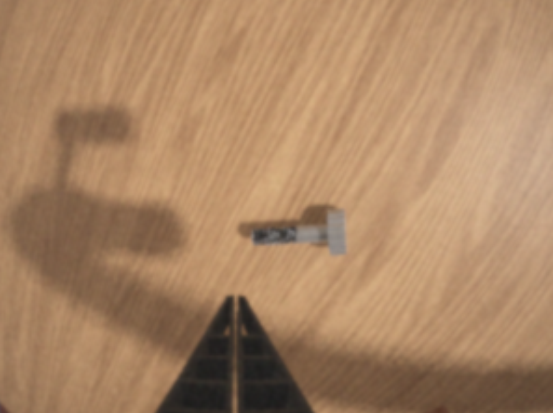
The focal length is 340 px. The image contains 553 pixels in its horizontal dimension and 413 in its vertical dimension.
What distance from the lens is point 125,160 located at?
0.828 ft

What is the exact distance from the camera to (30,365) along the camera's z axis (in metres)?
0.35

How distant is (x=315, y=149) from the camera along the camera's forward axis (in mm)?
219

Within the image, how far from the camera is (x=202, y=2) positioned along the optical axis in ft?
0.70

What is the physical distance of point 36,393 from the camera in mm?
370

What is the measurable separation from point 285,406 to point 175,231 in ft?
0.64

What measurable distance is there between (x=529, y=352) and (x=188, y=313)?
0.28 m

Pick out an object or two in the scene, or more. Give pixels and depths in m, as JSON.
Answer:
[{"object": "bolt", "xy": [308, 233], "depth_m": 0.210}]

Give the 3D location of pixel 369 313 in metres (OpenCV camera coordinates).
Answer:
(0.067, 0.077, 0.232)

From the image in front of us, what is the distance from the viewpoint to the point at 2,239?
31.5 centimetres

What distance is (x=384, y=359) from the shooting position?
0.24 meters

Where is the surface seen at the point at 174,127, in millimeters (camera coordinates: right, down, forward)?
(-75, -58, 238)

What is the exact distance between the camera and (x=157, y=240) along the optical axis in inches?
10.21
